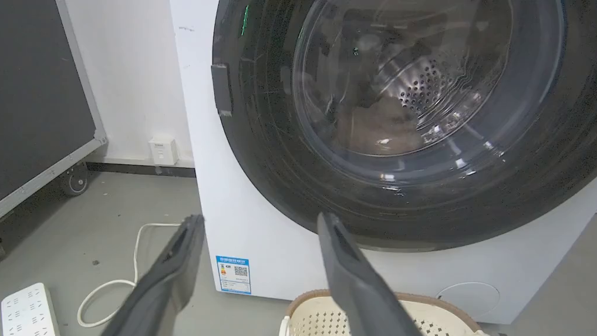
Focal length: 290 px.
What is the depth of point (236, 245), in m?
0.552
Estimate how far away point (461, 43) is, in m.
0.348
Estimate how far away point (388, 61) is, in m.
0.379
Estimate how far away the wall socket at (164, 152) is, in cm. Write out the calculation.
Physical size ≈ 12.1 cm
Endpoints: (160, 135), (168, 166)
Apparent size = √((168 − 160)² + (166 − 135)²) = 32 px
Depth = focal length × physical size ÷ apparent size = 290 × 12.1 ÷ 32 = 109.7 cm
